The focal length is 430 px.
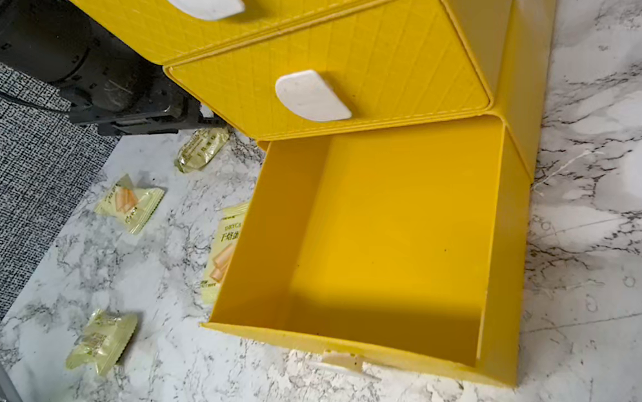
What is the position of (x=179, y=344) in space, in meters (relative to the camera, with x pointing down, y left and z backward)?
(0.118, 0.119, -0.419)

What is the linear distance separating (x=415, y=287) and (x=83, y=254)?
1.628 feet

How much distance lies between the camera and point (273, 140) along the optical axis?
32.3cm

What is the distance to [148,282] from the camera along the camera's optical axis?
1.649 feet

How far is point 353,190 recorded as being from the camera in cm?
35.3

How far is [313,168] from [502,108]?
0.193 m

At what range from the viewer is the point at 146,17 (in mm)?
242

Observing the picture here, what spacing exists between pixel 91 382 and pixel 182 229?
15.7 cm

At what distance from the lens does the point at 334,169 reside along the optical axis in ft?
1.230

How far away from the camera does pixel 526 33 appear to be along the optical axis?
9.19 inches

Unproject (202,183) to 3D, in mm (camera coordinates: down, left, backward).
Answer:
(-18, 126, -528)

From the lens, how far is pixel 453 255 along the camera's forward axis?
27.0 cm

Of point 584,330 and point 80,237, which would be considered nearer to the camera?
point 584,330

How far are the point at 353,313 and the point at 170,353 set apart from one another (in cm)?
19.9

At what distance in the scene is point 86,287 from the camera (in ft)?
1.918

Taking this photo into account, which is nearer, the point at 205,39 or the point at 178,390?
the point at 205,39

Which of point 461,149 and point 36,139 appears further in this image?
point 36,139

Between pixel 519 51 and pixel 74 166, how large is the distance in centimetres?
74.0

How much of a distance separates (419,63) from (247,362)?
0.257m

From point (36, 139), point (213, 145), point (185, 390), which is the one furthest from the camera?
point (36, 139)

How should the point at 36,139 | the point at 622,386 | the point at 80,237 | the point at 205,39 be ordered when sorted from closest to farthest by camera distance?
the point at 622,386 → the point at 205,39 → the point at 80,237 → the point at 36,139

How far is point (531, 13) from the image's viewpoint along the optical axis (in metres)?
0.244

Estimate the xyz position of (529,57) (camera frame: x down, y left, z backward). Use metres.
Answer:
(-0.081, -0.125, -0.239)
